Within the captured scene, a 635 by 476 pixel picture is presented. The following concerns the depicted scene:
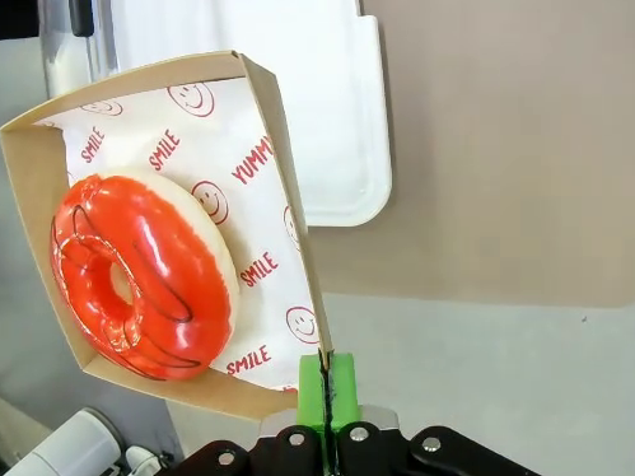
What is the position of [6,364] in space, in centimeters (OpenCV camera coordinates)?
(-254.8, 103.4, 307.7)

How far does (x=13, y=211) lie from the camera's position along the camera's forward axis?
7.434 feet

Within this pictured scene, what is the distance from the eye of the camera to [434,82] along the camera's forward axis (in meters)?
0.366

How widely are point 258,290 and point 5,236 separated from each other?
115.17 inches

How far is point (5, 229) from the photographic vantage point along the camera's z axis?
7.775ft

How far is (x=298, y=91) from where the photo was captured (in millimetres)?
407

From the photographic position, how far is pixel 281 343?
18.1cm

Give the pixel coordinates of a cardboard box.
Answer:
(272, 147)

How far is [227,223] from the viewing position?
0.545 ft

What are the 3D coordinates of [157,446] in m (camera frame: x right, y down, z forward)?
(-0.954, 1.237, 2.436)

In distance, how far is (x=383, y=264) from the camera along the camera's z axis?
442 mm

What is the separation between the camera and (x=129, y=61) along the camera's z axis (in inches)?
18.38

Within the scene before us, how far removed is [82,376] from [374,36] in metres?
2.831

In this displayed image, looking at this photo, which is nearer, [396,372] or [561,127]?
[561,127]

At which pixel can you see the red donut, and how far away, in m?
(144, 275), 0.148 m

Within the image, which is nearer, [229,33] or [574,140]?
[574,140]

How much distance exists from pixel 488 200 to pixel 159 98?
307 millimetres

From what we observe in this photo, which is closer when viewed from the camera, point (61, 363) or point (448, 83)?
point (448, 83)

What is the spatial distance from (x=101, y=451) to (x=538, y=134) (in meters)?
2.981
